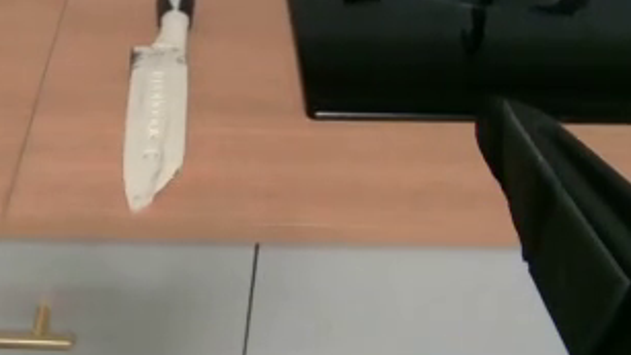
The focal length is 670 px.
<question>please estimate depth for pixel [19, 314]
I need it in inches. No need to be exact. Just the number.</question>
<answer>19</answer>
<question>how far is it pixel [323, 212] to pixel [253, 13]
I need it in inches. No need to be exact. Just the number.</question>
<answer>8</answer>
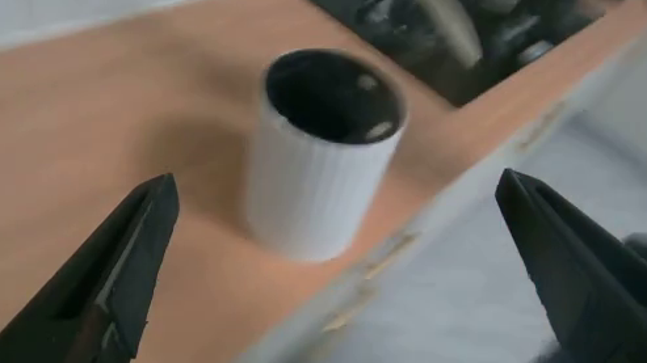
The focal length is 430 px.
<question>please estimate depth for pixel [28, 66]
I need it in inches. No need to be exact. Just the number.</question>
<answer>25</answer>
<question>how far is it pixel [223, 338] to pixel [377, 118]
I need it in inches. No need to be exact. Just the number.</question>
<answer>11</answer>
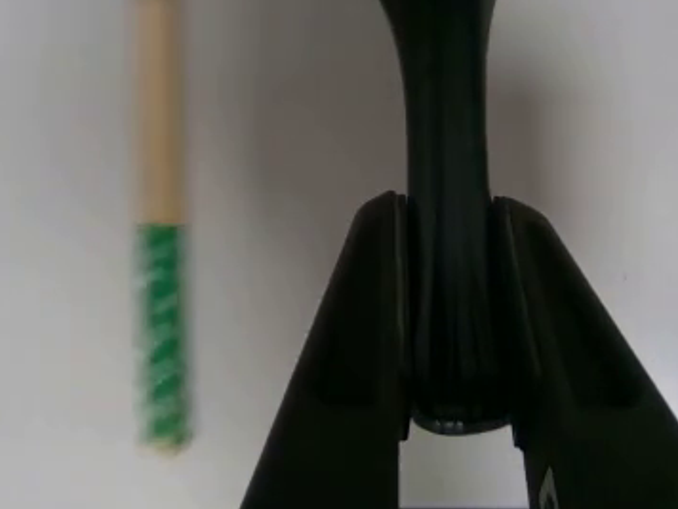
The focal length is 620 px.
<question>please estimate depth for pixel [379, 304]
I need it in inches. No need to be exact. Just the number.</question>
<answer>4</answer>
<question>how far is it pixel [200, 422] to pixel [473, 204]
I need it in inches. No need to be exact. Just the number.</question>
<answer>6</answer>
